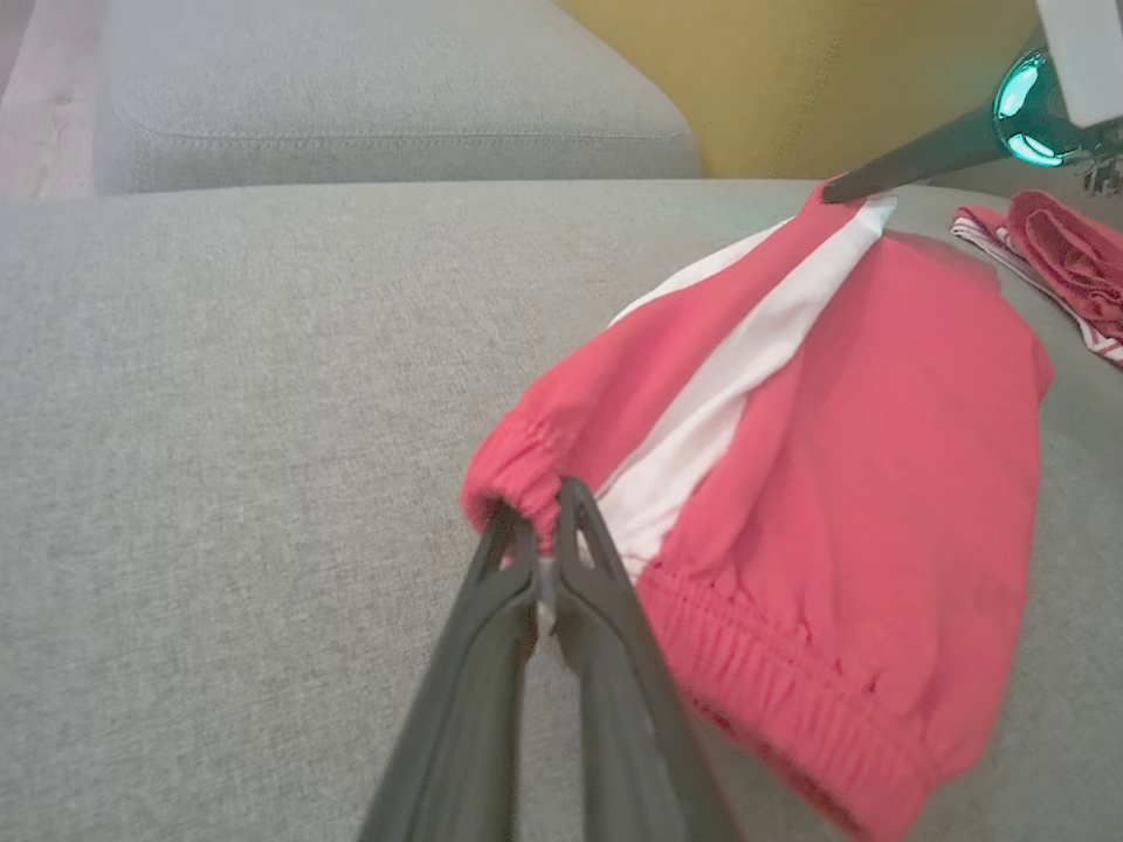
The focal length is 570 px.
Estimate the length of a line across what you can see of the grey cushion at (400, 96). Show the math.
Actual size: about 52.6 cm
Opposite edges: (101, 96), (665, 96)
Size in pixels = 665 - 101 = 564 px
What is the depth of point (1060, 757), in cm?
17.5
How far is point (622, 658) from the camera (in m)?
0.069
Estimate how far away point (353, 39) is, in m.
0.498
